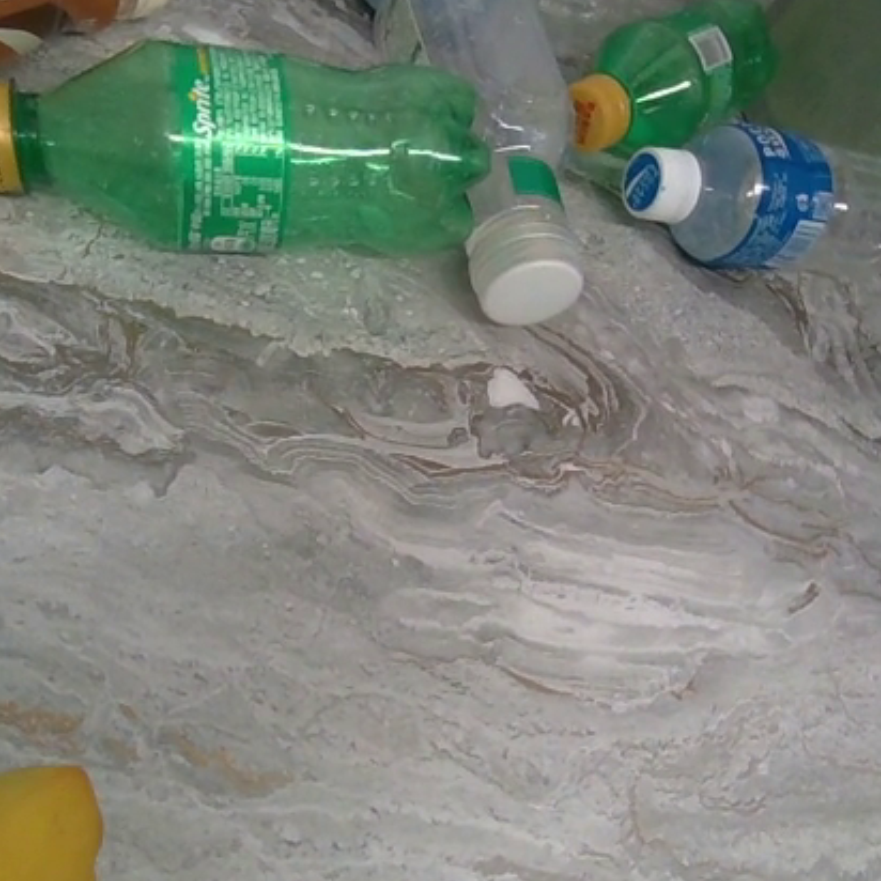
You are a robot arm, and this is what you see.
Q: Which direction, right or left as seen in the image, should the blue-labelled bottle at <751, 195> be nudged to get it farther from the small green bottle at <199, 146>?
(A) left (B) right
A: (B) right
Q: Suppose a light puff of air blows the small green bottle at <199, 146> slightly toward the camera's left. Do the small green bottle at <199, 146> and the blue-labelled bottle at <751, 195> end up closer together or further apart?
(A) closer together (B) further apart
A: (B) further apart
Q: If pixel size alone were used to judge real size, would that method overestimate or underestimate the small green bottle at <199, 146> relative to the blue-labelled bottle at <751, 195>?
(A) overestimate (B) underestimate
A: (A) overestimate
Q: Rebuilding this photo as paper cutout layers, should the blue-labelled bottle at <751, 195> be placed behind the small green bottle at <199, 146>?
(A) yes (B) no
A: (A) yes
